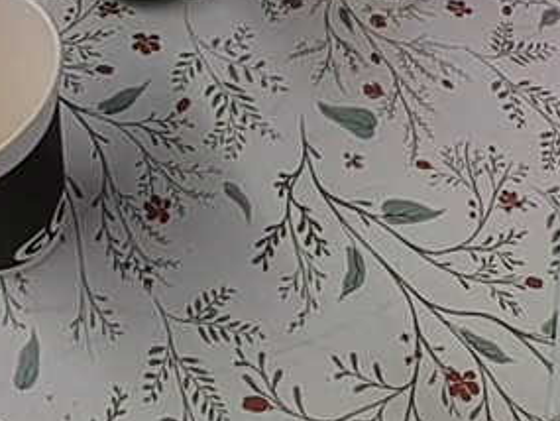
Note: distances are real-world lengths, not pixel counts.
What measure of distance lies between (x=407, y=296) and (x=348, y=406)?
6.1 cm

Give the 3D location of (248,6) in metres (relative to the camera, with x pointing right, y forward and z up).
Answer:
(-0.019, 0.385, 0.120)

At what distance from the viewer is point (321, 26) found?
1.263ft

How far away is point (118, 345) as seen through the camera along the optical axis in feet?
0.922

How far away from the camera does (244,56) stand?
1.201ft

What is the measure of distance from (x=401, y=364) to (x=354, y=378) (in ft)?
0.075

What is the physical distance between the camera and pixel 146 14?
1.221 feet

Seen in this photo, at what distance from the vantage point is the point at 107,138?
32.9 cm

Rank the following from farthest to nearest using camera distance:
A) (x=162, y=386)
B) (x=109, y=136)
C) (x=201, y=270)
(x=109, y=136)
(x=201, y=270)
(x=162, y=386)

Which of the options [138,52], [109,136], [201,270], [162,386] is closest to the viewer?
[162,386]

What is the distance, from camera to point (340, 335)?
296 mm

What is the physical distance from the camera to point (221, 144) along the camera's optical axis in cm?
33.6

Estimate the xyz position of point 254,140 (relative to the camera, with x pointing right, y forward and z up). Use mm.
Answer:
(-13, 340, 35)

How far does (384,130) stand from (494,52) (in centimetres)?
10.3

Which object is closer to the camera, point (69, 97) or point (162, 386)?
point (162, 386)

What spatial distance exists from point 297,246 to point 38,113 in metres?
0.149

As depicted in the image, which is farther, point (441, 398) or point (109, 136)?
point (109, 136)

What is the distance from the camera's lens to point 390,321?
11.90 inches

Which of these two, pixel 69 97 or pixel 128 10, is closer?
pixel 69 97

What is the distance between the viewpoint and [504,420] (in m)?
0.285

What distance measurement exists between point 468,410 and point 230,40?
234mm

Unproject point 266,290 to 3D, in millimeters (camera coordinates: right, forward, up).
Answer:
(-6, 302, -36)

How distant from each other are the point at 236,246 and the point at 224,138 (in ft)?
0.198
